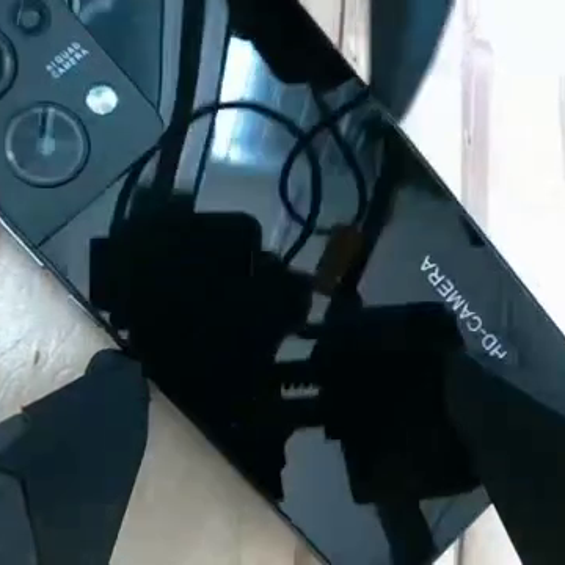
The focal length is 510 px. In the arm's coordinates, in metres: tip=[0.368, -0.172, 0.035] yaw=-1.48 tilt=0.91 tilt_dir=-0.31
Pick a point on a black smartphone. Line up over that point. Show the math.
Black smartphone: at (272, 283)
Where the gripper would land: (306, 376)
Gap right in the image ≈ -0.010 m
Gap up in the image ≈ 0.019 m
Image right, in the arm's axes = (cos(yaw), sin(yaw)) = (cos(-1.48), sin(-1.48)) = (0.091, -0.996)
Image up, in the arm's axes = (-sin(yaw), cos(yaw)) = (0.996, 0.091)
Move = gap right · image right + gap up · image up = -0.010 · (0.091, -0.996) + 0.019 · (0.996, 0.091) = (0.018, 0.012) m
Goal = tip + move = (0.368, -0.172) + (0.018, 0.012) = (0.386, -0.160) m
Distance to move = √(0.018² + 0.012²) = 0.022 m
Lined up already (within 0.02 m)? 0.022 ≥ 0.02, so no
